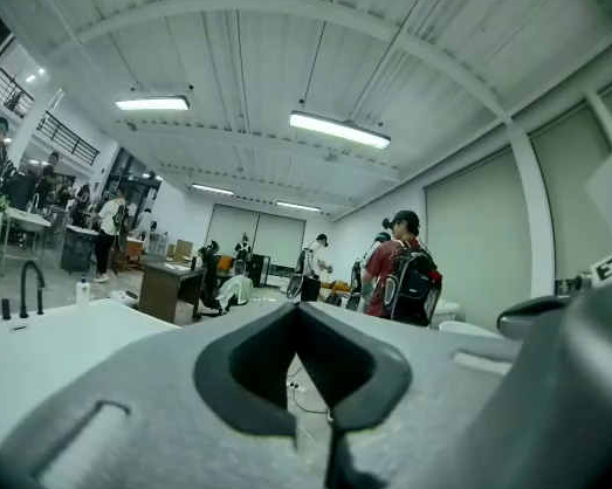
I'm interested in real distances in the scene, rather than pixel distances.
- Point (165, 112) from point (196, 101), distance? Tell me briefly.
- About 0.74 meters.
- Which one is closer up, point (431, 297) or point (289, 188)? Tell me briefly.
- Point (431, 297), I think.
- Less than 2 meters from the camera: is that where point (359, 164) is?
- no
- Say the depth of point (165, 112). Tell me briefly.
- 1.83 meters from the camera.
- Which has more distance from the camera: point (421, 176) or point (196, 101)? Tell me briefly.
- Point (421, 176) is further away.
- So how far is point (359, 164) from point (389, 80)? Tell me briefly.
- Roughly 1.44 meters in a straight line.
